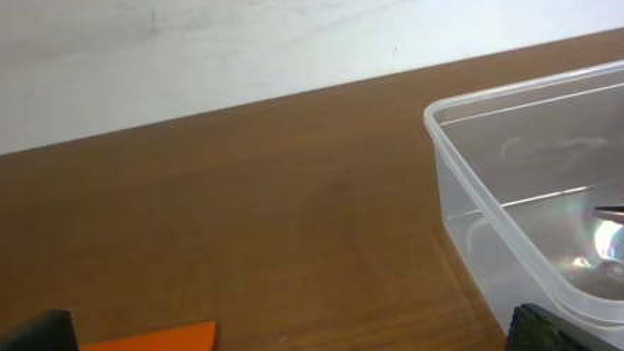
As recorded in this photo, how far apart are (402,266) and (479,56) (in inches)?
15.32

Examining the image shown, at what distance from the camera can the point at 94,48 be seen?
55.7cm

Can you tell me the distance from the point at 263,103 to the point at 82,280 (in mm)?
322

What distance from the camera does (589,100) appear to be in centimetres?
31.7

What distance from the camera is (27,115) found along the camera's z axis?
59.1 cm

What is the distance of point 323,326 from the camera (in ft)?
0.97

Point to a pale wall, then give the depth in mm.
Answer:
(196, 13), 548 mm

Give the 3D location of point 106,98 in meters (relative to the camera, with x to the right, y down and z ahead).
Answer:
(-0.272, -0.101, 0.590)

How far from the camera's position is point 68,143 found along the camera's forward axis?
608mm

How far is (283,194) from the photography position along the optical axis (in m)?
0.42

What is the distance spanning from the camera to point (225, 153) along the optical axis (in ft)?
1.67

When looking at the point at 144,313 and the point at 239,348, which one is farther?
the point at 144,313

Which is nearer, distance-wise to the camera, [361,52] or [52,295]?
[52,295]

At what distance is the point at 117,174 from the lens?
51.1 cm

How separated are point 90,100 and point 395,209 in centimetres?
43.6

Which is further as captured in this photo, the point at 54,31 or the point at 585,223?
the point at 54,31

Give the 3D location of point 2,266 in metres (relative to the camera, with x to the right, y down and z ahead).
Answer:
(-0.286, 0.084, 0.408)

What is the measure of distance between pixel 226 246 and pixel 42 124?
1.274 ft
